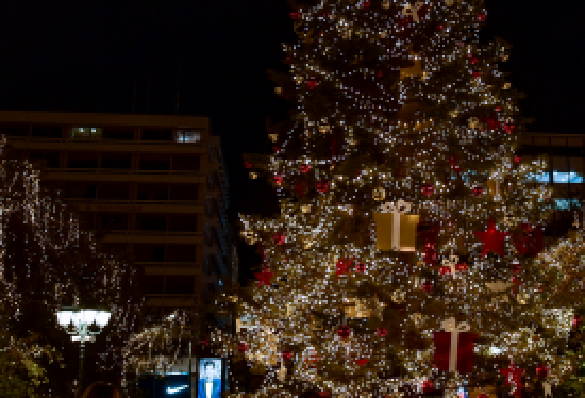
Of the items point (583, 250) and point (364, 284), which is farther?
point (583, 250)

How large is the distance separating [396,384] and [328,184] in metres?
4.30

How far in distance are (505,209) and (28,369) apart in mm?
16104

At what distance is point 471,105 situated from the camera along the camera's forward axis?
60.2 feet

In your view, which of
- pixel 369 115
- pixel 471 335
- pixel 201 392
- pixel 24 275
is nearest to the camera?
pixel 471 335

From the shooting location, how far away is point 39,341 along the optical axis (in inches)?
1500

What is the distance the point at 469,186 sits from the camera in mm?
17882

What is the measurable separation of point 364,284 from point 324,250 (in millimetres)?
1037

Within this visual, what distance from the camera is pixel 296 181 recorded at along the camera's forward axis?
19019 mm

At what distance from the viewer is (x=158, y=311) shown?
73.4 m

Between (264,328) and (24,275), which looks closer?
(264,328)

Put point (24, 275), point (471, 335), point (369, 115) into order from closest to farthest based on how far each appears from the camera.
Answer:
point (471, 335)
point (369, 115)
point (24, 275)

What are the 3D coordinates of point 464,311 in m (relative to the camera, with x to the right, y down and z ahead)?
(3.27, 2.14, 16.87)

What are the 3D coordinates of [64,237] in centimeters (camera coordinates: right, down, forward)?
(-1020, 171, 4232)

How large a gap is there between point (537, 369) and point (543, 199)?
3.48m

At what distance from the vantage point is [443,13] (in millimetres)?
18971

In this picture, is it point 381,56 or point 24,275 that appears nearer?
point 381,56

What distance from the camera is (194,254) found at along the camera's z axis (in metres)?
81.0

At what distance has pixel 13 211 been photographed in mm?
35963

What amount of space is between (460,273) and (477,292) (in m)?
0.49

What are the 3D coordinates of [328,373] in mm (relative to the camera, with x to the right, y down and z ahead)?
(691, 3216, 16746)

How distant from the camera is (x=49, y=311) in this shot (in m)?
38.0

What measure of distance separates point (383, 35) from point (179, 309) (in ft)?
174
